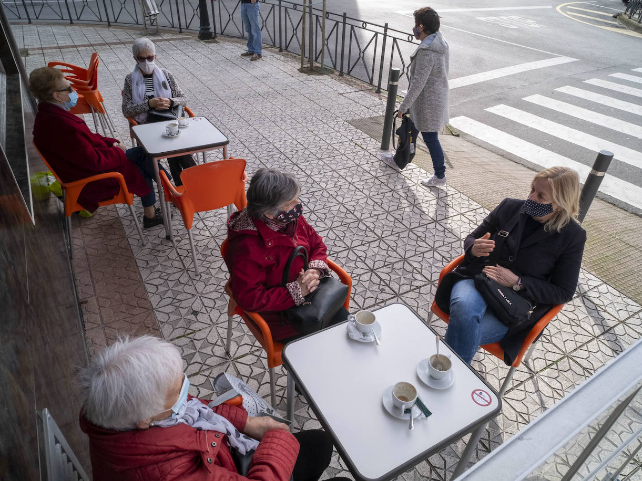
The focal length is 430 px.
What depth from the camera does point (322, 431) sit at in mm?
1974

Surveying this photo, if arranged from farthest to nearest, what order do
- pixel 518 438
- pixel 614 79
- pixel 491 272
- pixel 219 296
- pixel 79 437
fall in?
1. pixel 614 79
2. pixel 219 296
3. pixel 491 272
4. pixel 79 437
5. pixel 518 438

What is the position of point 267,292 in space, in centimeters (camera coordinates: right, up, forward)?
(-29, -28, 231)

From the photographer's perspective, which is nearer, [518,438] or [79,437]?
[518,438]

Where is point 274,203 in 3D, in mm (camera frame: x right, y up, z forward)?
(-246, 197, 2277)

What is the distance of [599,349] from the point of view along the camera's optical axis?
3.02 m

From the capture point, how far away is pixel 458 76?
8.77 m

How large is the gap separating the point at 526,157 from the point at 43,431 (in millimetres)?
6054

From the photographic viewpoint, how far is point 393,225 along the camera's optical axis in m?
4.25

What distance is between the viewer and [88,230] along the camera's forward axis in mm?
4055

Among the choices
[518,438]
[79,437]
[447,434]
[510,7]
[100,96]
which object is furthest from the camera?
[510,7]

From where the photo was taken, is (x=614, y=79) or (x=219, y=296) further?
(x=614, y=79)

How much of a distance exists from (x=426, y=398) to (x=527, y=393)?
1304 mm

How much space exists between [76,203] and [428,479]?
325cm

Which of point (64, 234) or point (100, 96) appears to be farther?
point (100, 96)

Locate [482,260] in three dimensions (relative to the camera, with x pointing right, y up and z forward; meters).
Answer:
(1.01, -0.13, 2.67)

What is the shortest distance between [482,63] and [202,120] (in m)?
7.70

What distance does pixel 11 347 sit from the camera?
129 cm

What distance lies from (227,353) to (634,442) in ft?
7.36

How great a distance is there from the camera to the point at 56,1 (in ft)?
49.2

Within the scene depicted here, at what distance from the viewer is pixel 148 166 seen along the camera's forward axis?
406cm

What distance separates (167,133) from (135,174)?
47 centimetres

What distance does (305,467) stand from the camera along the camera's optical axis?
6.16ft
